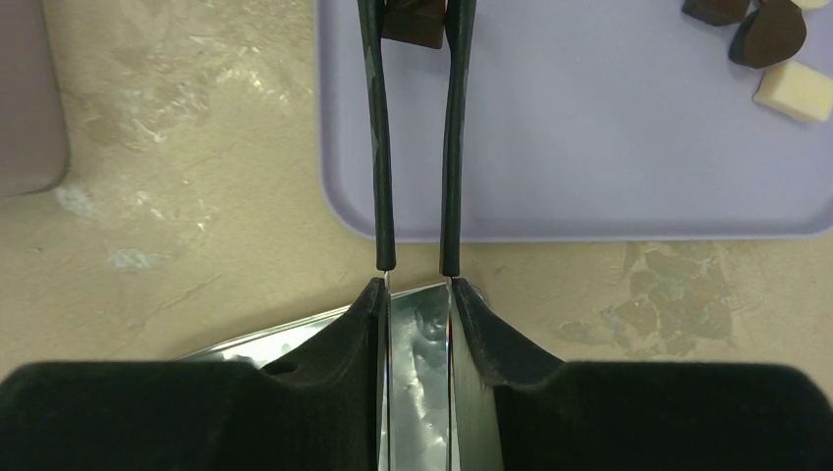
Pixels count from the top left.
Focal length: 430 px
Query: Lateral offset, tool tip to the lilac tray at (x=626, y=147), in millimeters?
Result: 111 millimeters right
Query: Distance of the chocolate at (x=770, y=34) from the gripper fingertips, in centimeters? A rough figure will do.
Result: roughly 22 centimeters
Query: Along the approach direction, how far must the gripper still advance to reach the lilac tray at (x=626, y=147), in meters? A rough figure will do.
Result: roughly 0.10 meters
